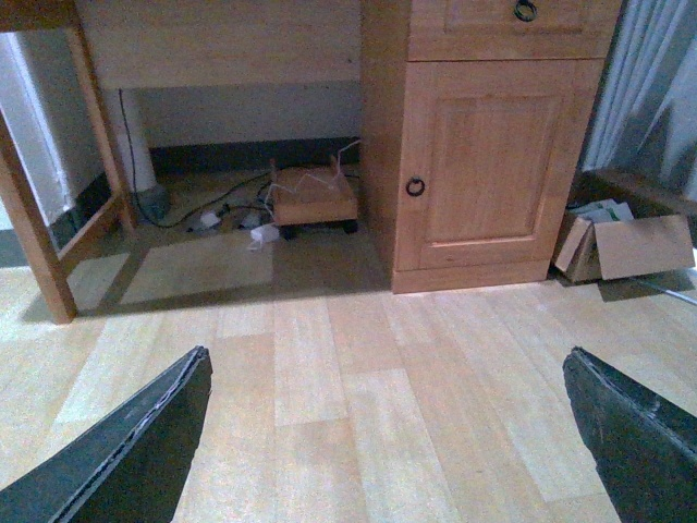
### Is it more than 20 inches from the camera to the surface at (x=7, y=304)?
yes

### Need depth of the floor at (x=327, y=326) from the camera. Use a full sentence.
Relative to the camera, the floor at (x=327, y=326) sits at a depth of 38.2 inches.

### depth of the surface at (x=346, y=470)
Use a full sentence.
In this image, the depth of the surface at (x=346, y=470) is roughly 26.4 inches.

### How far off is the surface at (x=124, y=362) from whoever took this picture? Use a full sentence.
The depth of the surface at (x=124, y=362) is 34.8 inches.

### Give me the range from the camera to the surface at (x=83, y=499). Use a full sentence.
Measured from the camera, the surface at (x=83, y=499) is 2.4 inches away.

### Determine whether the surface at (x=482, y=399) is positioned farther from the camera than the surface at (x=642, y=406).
yes

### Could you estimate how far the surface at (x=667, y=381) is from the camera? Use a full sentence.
The range from the camera to the surface at (x=667, y=381) is 31.9 inches.

